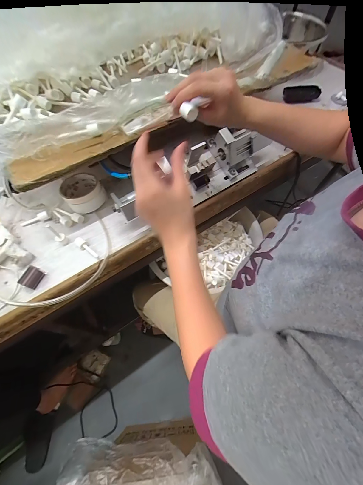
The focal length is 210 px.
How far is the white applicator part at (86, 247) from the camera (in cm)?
44.2
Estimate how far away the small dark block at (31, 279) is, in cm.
41.5
